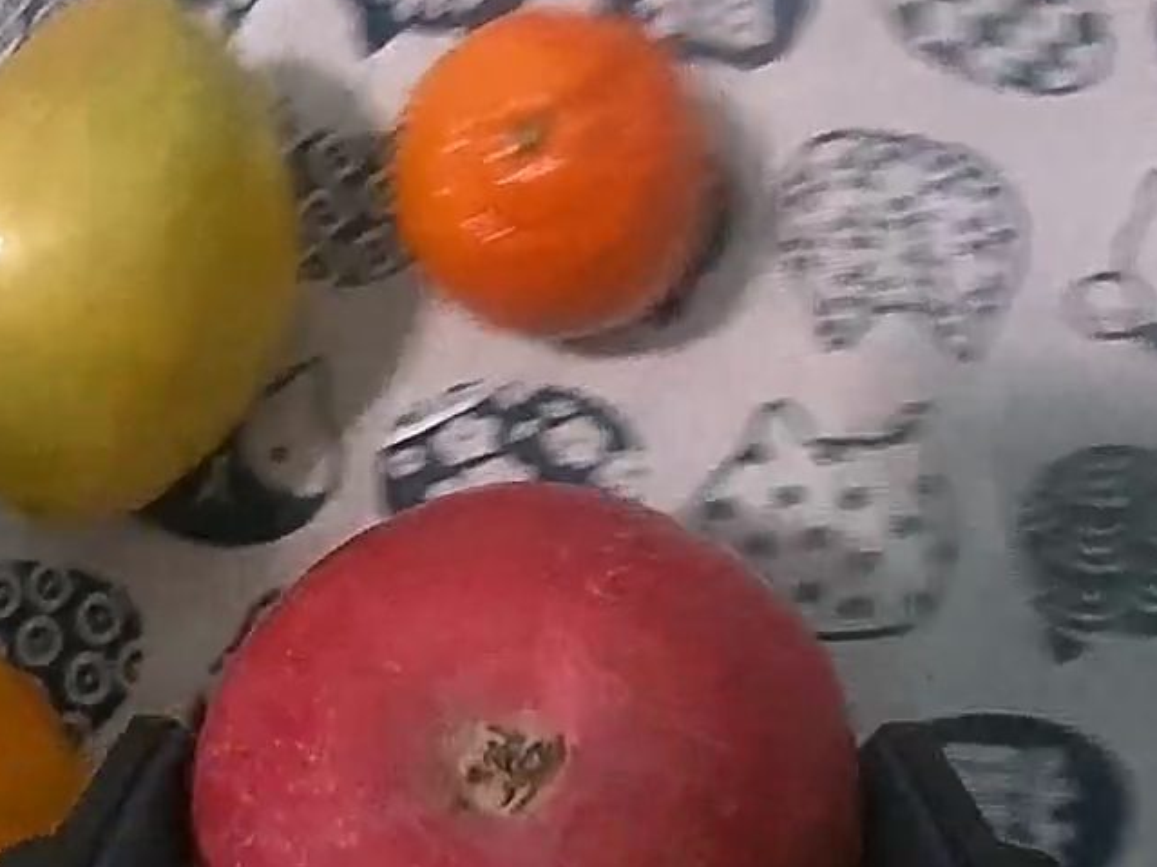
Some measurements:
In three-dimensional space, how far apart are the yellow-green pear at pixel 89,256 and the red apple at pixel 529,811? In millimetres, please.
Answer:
Roughly 94 millimetres
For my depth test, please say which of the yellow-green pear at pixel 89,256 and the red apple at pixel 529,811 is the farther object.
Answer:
The yellow-green pear
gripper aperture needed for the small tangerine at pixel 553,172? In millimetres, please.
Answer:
Roughly 47 millimetres
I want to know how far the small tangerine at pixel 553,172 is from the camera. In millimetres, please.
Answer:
Roughly 140 millimetres
